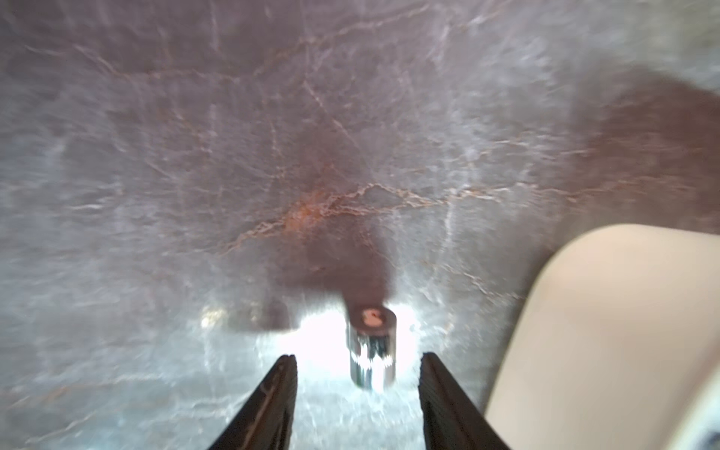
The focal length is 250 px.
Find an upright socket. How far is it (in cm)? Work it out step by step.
Pixel: (371, 346)
Edges: (347, 348), (396, 349)
Span in the image = sqrt((396 - 347)^2 + (349 - 348)^2) = 49 px
Physical span ≈ 1.9 cm
Distance = focal length * physical span / span in the image = 250 * 1.9 / 49 = 9.7 cm
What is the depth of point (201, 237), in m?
0.095
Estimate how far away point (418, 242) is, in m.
0.110
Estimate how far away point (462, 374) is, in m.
0.130
